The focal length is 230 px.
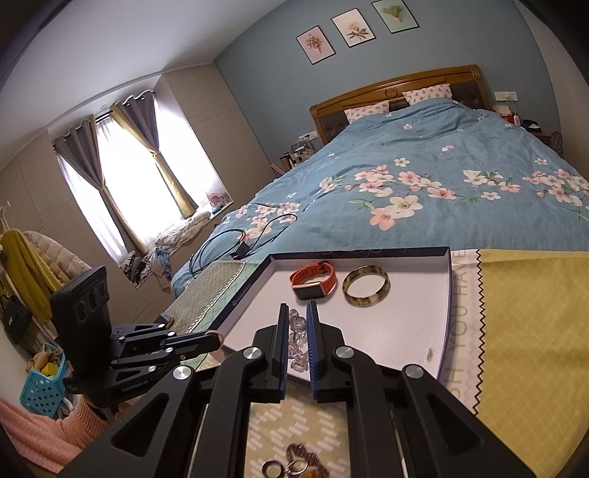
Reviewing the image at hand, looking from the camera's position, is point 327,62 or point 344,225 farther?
point 327,62

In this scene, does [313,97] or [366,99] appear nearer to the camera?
[366,99]

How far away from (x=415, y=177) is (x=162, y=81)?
9.347 ft

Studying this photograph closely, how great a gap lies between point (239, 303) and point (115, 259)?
87.29 inches

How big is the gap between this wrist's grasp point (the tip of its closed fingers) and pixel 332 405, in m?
0.122

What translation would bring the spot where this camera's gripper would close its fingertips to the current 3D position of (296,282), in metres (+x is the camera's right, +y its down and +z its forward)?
(0.001, 0.006, 0.211)

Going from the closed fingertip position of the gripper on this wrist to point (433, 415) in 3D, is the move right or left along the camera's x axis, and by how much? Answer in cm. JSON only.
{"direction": "right", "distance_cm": 3.6}

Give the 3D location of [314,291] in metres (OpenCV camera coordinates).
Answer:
(0.026, 0.049, 0.298)

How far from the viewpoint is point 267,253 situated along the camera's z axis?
2.109ft

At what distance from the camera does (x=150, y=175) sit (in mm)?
2079

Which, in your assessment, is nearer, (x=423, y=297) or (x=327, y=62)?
(x=423, y=297)

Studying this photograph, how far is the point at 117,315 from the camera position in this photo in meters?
1.537

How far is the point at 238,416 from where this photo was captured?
46 mm

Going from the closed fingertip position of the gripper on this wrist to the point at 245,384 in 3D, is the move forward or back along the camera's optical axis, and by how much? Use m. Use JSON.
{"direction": "back", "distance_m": 0.067}

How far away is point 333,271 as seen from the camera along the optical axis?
0.308m

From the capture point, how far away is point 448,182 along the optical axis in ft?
1.832

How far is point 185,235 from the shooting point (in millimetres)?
2091

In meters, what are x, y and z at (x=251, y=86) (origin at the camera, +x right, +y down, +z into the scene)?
(-0.554, -2.107, 2.211)

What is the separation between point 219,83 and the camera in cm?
222.7

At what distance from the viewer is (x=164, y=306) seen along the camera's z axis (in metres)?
1.903

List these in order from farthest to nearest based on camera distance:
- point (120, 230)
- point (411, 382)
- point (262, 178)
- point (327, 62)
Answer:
point (262, 178) → point (120, 230) → point (327, 62) → point (411, 382)

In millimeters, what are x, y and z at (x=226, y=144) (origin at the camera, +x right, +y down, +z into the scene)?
(-836, -1330, 2405)

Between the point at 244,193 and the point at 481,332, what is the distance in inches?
107.75

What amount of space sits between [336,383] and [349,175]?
812 millimetres

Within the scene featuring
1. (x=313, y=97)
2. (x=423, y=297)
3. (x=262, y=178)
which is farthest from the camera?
(x=262, y=178)

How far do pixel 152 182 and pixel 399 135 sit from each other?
246.4 centimetres

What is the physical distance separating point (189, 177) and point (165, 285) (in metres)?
1.339
